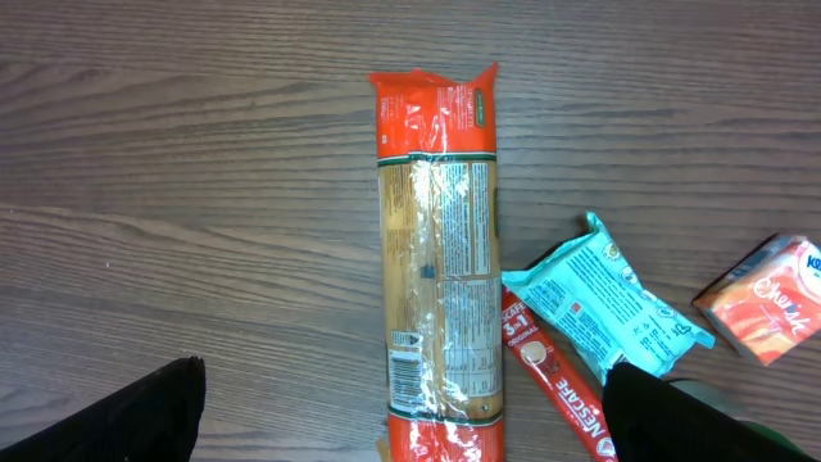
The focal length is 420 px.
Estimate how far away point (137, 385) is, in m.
0.08
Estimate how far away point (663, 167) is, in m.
0.29
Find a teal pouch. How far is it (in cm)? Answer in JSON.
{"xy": [580, 288], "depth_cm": 27.7}
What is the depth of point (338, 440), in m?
0.33
